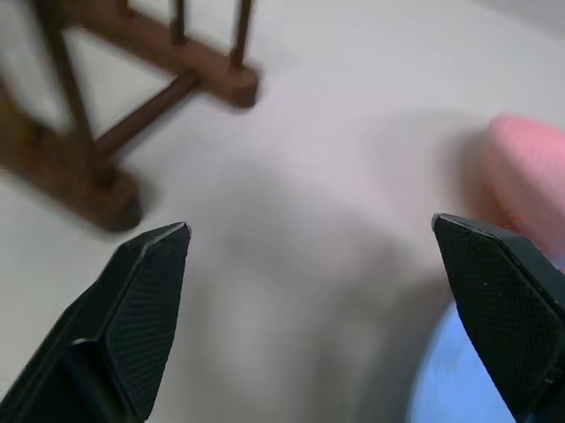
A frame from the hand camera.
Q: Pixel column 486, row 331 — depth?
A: 7.5 centimetres
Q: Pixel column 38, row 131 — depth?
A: 14.5 centimetres
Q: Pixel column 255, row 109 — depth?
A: 20.7 centimetres
